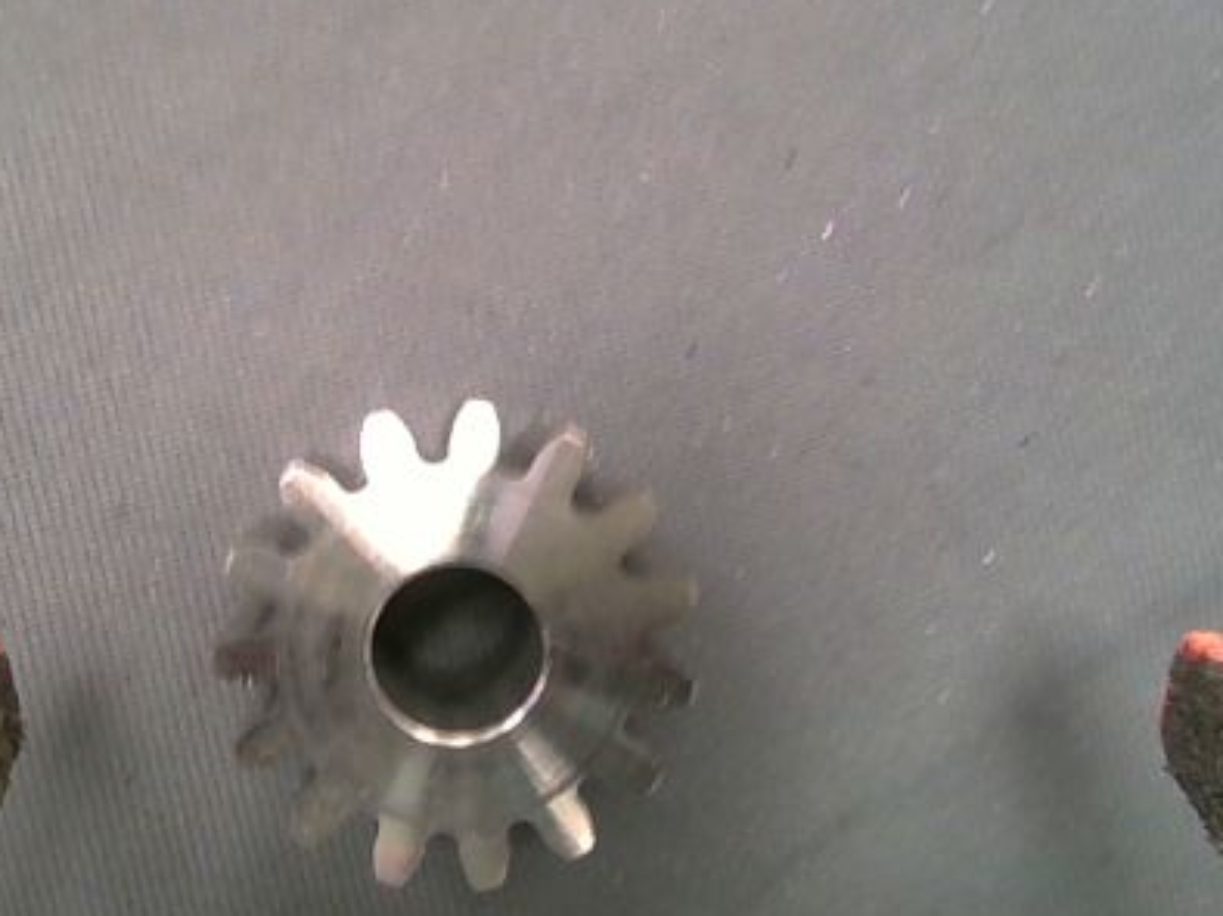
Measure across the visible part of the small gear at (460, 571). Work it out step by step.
Actual span ≈ 3.7 cm
Endpoints: (443, 834), (472, 400)
Span in pixels = √((472 − 443)² + (834 − 400)²) = 435 px
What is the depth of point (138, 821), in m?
0.121
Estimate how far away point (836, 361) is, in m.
0.125
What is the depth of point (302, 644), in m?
0.100
